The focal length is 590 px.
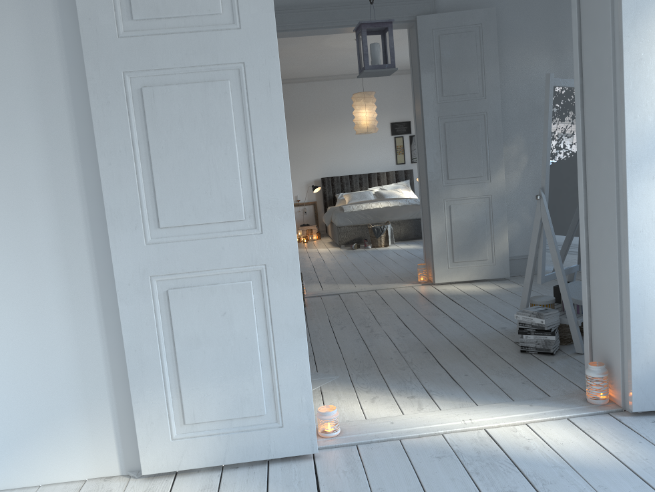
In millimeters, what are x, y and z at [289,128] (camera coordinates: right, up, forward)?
(-683, 2116, 10661)

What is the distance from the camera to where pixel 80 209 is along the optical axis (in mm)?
2162

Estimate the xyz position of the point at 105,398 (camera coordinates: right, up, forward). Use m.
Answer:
(-0.85, -0.58, 2.25)

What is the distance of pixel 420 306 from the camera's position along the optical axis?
15.1 ft

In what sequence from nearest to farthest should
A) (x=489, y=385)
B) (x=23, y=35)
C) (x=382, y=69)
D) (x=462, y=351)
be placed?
(x=23, y=35)
(x=489, y=385)
(x=462, y=351)
(x=382, y=69)

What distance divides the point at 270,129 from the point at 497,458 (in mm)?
1440

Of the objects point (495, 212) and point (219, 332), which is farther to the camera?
point (495, 212)

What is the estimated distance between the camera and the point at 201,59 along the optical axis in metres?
2.07

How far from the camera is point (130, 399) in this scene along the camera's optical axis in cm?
225

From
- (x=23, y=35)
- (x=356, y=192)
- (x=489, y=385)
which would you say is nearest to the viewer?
(x=23, y=35)

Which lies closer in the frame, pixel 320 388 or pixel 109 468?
pixel 109 468

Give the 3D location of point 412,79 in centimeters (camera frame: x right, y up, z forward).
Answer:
(78, 153, 547)

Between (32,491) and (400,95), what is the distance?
9605mm

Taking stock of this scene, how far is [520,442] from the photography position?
7.38 ft

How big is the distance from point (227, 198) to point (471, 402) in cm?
144

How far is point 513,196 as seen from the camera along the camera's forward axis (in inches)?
212

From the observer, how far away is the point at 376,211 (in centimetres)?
874

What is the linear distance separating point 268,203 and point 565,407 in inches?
59.6

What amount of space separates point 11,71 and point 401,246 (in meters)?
6.58

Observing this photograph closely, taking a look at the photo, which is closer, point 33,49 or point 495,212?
point 33,49

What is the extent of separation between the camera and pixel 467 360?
10.6 feet

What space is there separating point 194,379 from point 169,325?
0.22 meters

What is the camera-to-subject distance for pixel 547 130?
3.16 meters
